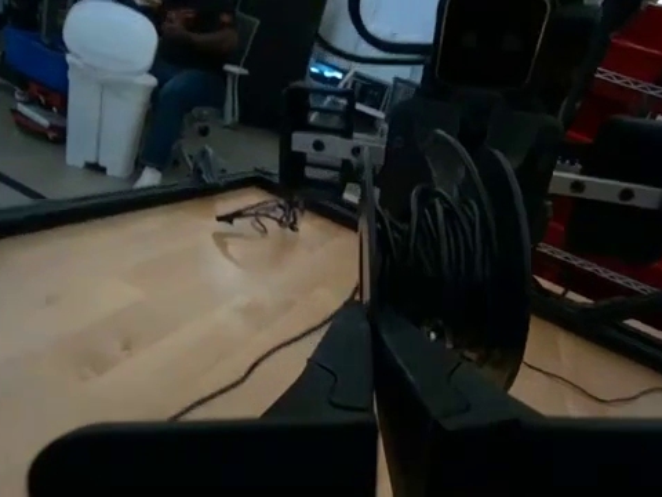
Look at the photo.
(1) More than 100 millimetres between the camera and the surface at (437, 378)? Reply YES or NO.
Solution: NO
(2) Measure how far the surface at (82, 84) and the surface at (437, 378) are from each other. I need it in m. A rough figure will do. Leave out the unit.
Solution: 2.83
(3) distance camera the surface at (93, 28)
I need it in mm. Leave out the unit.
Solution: 2266
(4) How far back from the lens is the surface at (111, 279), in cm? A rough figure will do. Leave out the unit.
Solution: 36
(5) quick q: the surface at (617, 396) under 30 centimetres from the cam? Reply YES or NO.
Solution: NO
